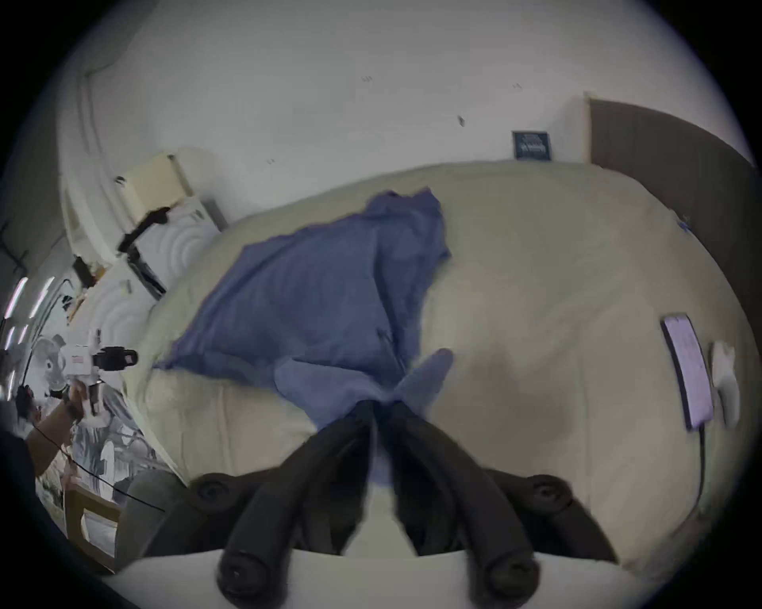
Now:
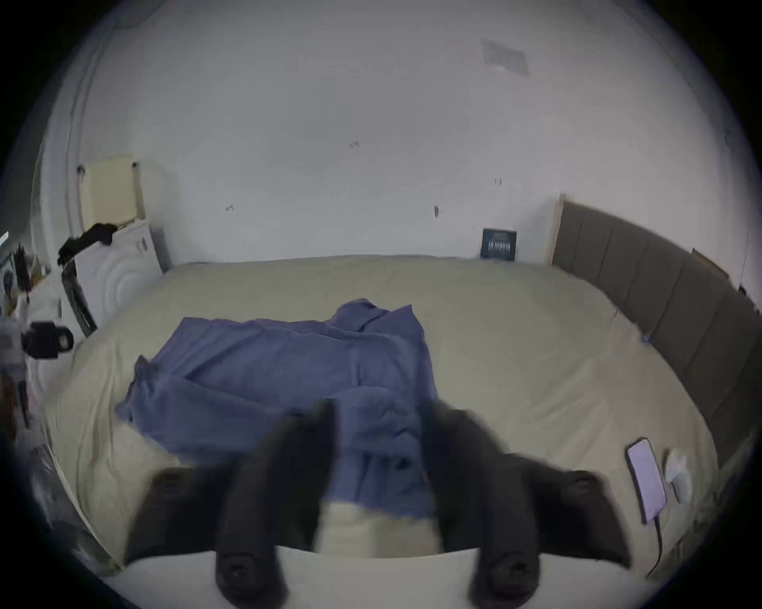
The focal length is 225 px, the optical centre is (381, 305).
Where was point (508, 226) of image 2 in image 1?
[537, 128]
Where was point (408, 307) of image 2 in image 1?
[427, 189]
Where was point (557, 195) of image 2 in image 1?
[581, 93]
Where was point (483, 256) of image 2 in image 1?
[517, 158]
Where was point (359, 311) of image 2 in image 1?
[385, 199]
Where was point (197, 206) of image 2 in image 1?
[240, 168]
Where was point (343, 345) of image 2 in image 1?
[371, 224]
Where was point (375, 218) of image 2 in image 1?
[403, 137]
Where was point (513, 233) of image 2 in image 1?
[544, 134]
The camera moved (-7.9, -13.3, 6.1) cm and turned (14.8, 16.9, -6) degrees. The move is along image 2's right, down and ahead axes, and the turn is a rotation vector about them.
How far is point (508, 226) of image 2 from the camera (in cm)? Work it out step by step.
Same point in image 1: (537, 128)
Lens distortion: too large to triangulate
Depth by eye ≈ 87.4 cm
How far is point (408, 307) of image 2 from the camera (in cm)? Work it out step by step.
Same point in image 1: (427, 189)
Lens distortion: too large to triangulate
Depth by eye ≈ 46.7 cm
